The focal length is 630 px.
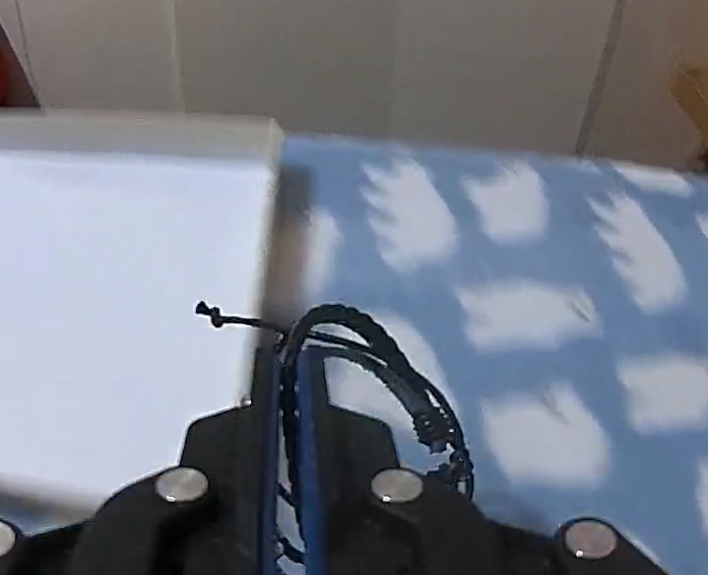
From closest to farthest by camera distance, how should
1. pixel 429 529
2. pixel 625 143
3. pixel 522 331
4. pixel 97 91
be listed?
pixel 429 529 < pixel 522 331 < pixel 97 91 < pixel 625 143

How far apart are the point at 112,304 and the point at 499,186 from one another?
9.69 inches

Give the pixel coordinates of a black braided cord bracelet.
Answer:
(385, 356)

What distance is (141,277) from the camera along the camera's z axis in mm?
322

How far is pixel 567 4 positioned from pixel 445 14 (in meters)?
0.225

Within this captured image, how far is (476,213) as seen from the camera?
0.373 metres

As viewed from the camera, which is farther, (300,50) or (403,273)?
(300,50)

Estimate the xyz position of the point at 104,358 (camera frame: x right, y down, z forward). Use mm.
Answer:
(-121, 37, 288)

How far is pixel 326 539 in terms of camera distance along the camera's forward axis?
0.077 meters

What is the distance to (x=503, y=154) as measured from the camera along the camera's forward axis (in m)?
0.415

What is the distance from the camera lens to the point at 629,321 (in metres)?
0.325

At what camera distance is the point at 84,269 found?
32.0 centimetres

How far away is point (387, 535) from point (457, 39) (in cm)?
109.8

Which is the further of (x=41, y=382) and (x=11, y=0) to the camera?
(x=11, y=0)

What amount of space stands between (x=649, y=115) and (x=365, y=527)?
4.216 ft

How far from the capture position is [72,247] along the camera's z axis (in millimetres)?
330

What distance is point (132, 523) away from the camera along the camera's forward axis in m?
0.071

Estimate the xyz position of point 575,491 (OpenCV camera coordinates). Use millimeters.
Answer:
(101, 94, 262)
